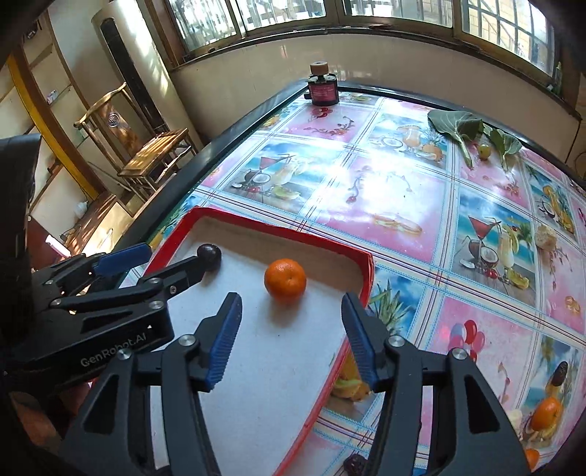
the red-rimmed tray at pixel column 288, row 354 is the destination; in depth from the camera, the cork stopper goes closer
the cork stopper is the destination; in depth from the camera, the orange at pixel column 285, row 281 goes farther
Vertical direction of the orange at pixel column 285, row 281 from the cork stopper in the frame: down
The answer for where the orange at pixel column 285, row 281 is vertically in the image relative to the red-rimmed tray at pixel column 288, row 354 is up.
